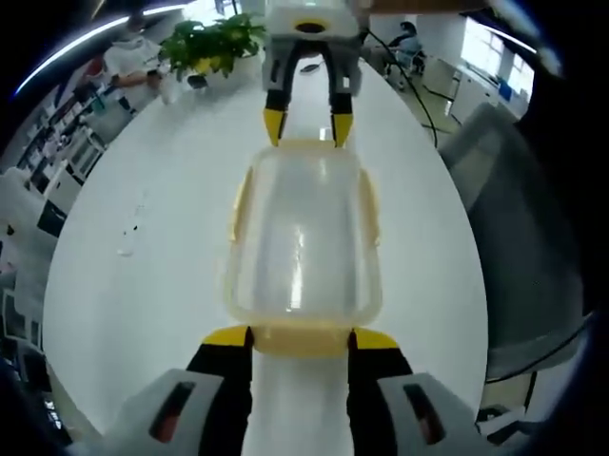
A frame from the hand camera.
distance from point (436, 346) to the white table at (143, 284)	41.4 cm
range point (288, 278) to point (322, 68)	80.6 cm
more remote of point (288, 278) and point (196, 236)	point (196, 236)
the white table at (143, 284) camera range	23.1 cm
point (159, 186) distance from viewpoint	32.4 cm
depth at point (173, 141)	40.1 cm
real distance point (159, 186) to point (173, 141)	17.1 cm
depth to point (322, 68)	58.8 cm
